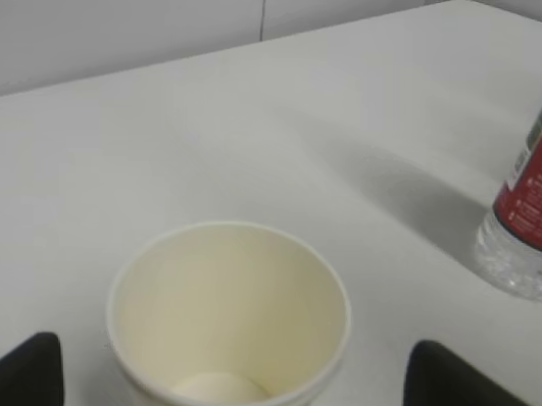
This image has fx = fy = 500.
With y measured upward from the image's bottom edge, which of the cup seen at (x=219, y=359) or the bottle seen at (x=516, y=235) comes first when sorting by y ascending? the cup
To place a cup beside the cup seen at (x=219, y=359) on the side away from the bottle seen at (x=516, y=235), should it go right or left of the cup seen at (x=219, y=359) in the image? left
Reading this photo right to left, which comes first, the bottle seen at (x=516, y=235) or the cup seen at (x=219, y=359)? the bottle
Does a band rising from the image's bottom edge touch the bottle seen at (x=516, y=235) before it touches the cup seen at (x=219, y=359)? no
